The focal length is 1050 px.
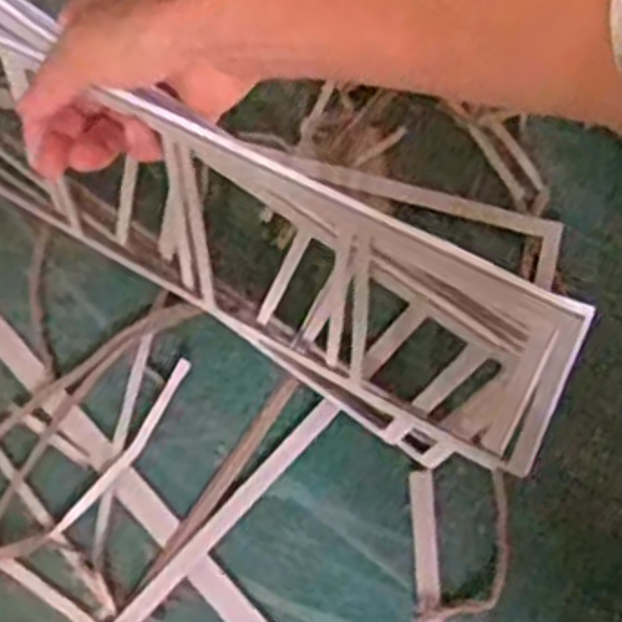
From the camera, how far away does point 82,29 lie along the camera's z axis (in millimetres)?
450

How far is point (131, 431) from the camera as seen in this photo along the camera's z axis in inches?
24.07

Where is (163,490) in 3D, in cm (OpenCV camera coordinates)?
(-8.4, 10.2, 60.7)

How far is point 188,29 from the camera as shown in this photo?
41.6 cm

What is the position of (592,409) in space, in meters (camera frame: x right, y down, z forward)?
(0.164, 0.057, 0.610)

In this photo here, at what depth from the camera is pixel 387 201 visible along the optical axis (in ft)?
2.114

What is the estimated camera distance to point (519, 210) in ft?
2.113

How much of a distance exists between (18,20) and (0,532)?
28.3 centimetres

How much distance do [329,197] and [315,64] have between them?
0.063 metres

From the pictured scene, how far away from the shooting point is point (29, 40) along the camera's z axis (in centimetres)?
48.9

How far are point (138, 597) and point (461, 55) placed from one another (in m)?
0.367

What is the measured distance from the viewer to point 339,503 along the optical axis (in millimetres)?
602

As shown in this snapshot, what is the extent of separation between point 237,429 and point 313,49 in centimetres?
27.6

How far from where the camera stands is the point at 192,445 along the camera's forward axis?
61.2 cm

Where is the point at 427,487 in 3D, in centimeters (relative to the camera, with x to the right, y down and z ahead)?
(6.7, 10.1, 60.8)

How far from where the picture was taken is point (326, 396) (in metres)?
0.608

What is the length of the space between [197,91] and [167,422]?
234mm

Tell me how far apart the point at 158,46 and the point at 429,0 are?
0.410ft
